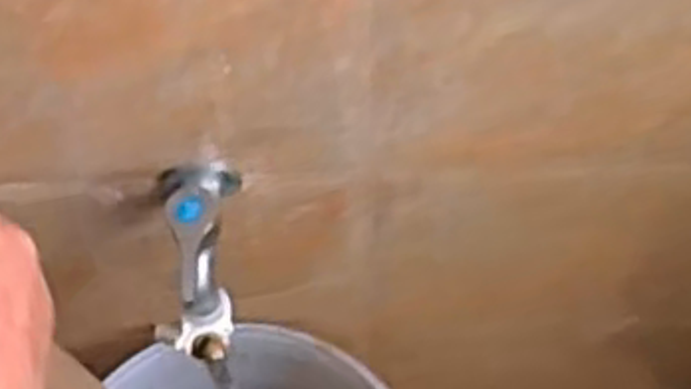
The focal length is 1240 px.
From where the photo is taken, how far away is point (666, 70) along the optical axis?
25.46 inches

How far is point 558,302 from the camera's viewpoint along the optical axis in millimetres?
977

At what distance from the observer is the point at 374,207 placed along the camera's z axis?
2.611 ft

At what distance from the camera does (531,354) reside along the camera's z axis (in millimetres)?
1116

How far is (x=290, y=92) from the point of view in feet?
2.158

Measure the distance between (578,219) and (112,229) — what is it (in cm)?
30.5

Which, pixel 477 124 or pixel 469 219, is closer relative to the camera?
pixel 477 124

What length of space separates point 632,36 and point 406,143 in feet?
0.502

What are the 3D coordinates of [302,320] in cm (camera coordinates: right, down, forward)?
(-3.4, 9.8, 98.1)

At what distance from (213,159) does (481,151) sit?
15.6 centimetres

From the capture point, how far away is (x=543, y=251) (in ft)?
2.868

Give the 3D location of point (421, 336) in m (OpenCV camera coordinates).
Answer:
(0.062, 0.116, 1.041)

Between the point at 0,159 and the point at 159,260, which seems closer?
the point at 0,159

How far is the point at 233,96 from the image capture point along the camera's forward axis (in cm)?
66.2

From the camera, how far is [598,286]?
946mm

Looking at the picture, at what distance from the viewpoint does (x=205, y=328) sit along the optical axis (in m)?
0.746

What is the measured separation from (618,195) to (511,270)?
13.5cm

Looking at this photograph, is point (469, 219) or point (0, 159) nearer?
point (0, 159)

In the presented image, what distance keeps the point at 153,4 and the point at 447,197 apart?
275 millimetres

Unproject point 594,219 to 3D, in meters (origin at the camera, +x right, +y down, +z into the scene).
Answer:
(0.163, 0.016, 0.826)

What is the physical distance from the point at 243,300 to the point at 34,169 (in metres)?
0.258
